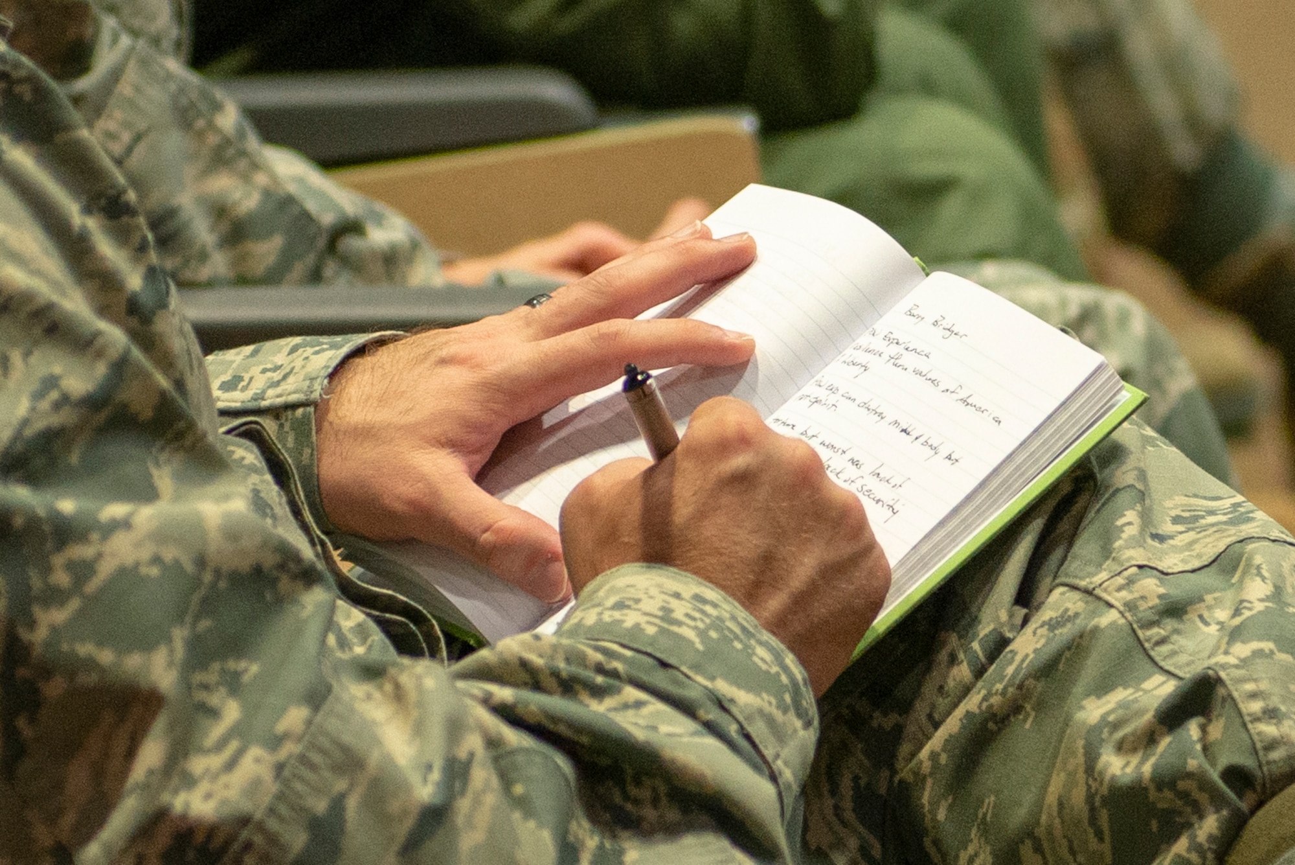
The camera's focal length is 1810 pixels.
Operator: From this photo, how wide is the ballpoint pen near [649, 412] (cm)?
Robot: Best guess: 1.0 centimetres.
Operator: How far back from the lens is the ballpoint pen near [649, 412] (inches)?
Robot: Close to 22.8 inches.
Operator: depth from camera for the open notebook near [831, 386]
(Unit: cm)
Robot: Estimated at 63.9 centimetres.
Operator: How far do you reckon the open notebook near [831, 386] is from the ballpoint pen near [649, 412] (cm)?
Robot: That's roughly 9.0 centimetres.
